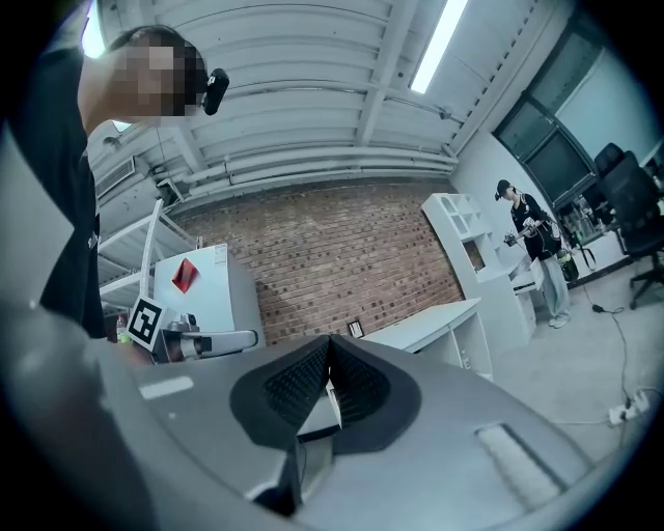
the desk located at x=431, y=325 depth: 0.88 m
pixel x=368, y=243 to the desk located at x=431, y=325 straight line: 1.00 m
closer to viewer pixel x=302, y=316 vs pixel x=310, y=231: pixel x=302, y=316
viewer distance to pixel x=331, y=158: 1.65 m
